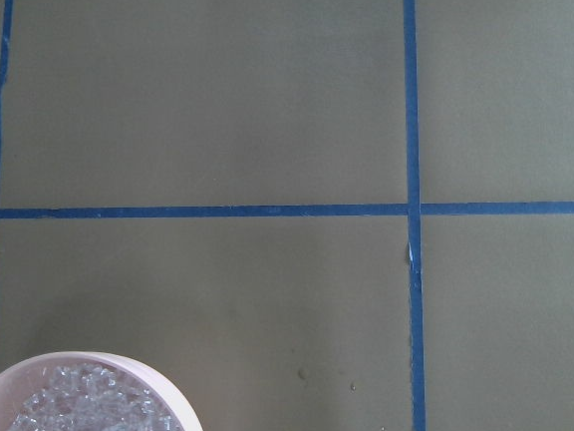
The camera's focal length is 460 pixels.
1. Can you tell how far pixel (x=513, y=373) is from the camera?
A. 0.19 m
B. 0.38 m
B
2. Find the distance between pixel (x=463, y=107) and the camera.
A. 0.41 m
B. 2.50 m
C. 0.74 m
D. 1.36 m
A
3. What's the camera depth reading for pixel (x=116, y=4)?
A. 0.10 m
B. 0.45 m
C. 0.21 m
B
